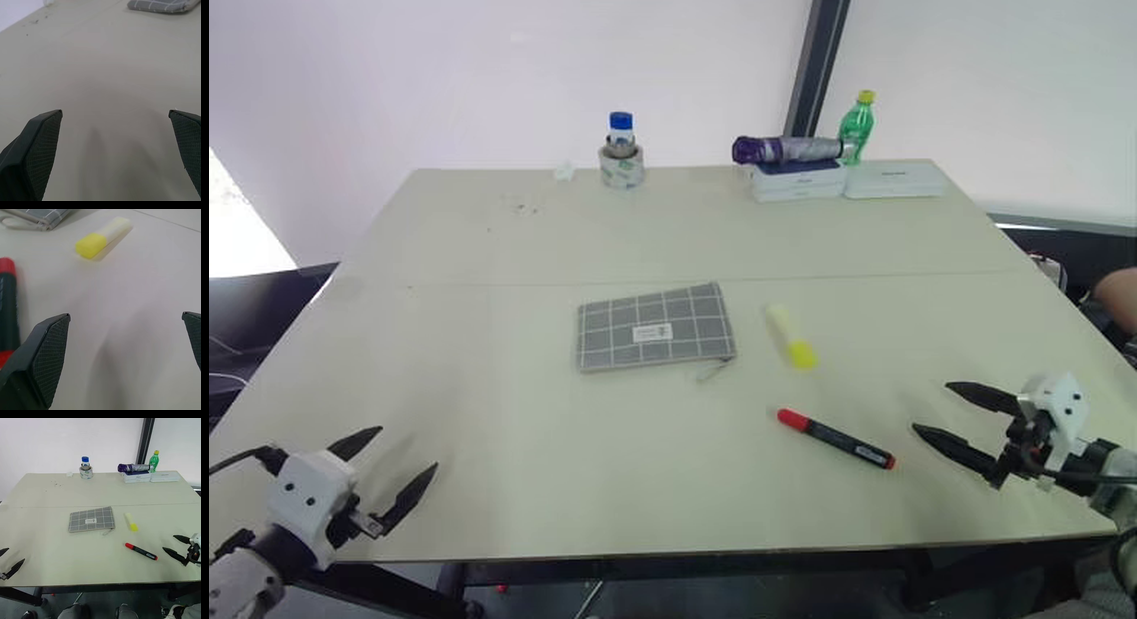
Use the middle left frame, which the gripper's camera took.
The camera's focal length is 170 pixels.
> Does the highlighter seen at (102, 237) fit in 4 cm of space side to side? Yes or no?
Yes
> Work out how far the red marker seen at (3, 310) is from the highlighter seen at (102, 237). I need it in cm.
14.2 cm
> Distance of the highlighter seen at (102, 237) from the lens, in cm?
20.8 cm
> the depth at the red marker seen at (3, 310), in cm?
12.8 cm
